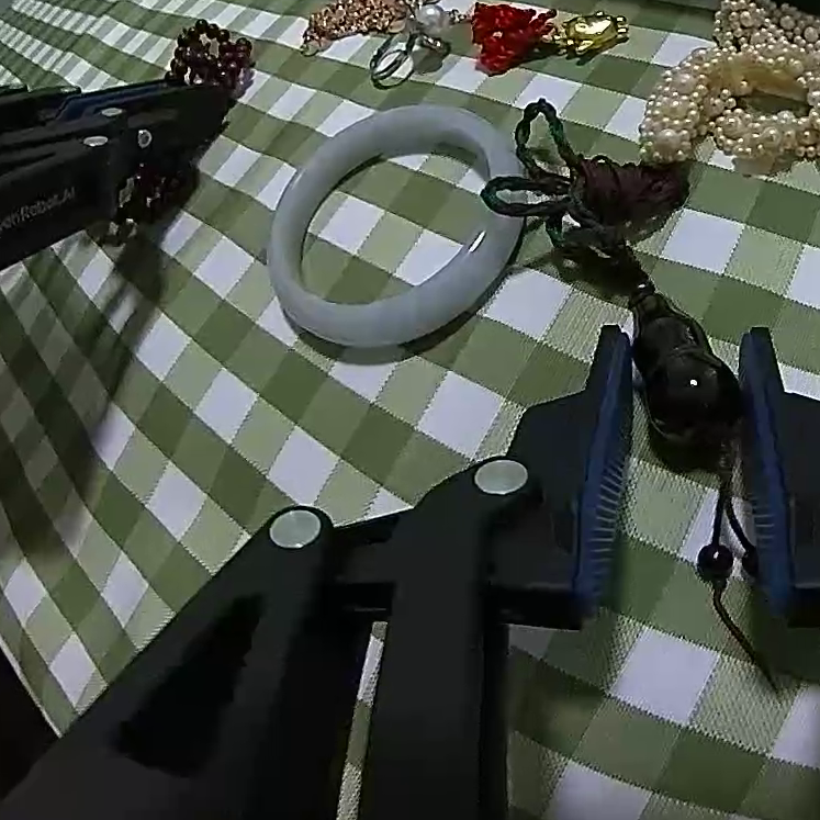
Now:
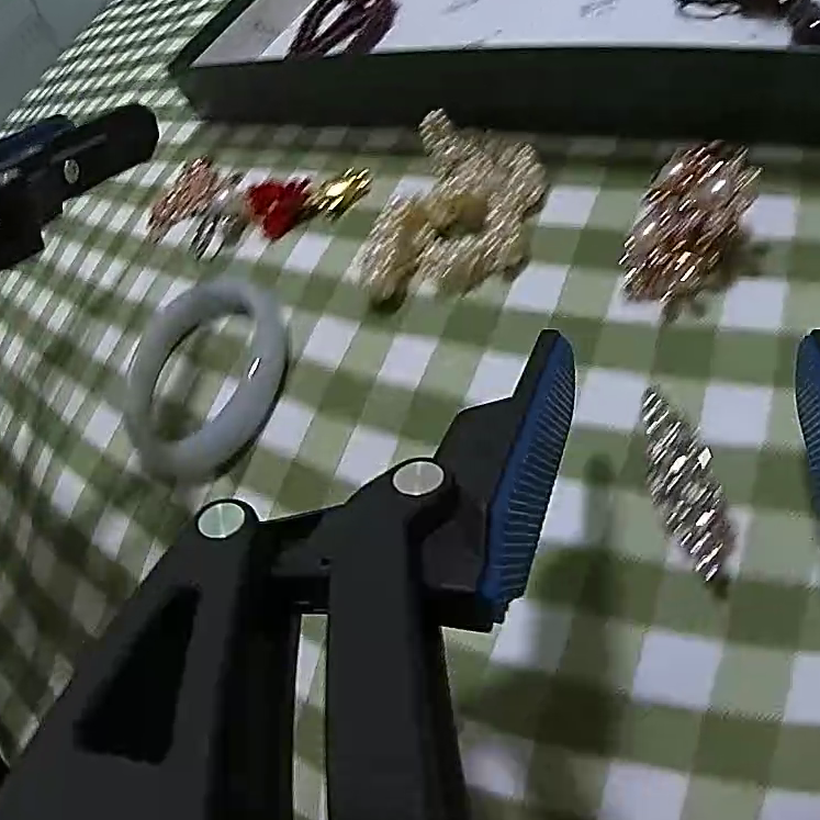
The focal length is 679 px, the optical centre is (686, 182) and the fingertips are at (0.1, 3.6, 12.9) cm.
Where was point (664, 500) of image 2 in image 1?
out of view
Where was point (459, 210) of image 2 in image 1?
[759, 81]
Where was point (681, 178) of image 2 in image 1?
out of view
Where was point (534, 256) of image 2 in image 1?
out of view
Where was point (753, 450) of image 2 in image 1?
out of view
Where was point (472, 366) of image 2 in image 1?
[792, 257]
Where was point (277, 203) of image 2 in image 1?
[502, 33]
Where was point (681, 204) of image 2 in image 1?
out of view
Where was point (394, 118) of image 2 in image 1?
out of view
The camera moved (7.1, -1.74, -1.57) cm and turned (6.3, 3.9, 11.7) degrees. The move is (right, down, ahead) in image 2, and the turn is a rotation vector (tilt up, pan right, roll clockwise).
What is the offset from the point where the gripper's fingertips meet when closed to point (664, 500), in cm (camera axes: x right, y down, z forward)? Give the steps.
Same point in image 1: out of view, so can't triangulate
Depth by eye ~ 12.9 cm
Right of the camera ~ -0.5 cm
Down from the camera ~ 6.6 cm
From the fingertips = (right, down, depth) - fingertips = (-0.5, 6.6, 12.9) - (0.1, 3.6, 12.9) = (-0.6, 3.0, 0.0) cm
Between the fingers? no
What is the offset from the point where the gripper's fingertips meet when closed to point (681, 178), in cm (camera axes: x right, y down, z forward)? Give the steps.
Same point in image 1: out of view, so can't triangulate
Depth by eye ~ 17.5 cm
Right of the camera = (x - centre x) * depth / focal length = (681 - 686) * 17.5 / 679 = -0.1 cm
Down from the camera = (y - centre y) * depth / focal length = (178 - 182) * 17.5 / 679 = -0.1 cm
From the fingertips = (right, down, depth) - fingertips = (-0.1, -0.1, 17.5) - (0.1, 3.6, 12.9) = (-0.2, -3.7, 4.6) cm
Between the fingers? no
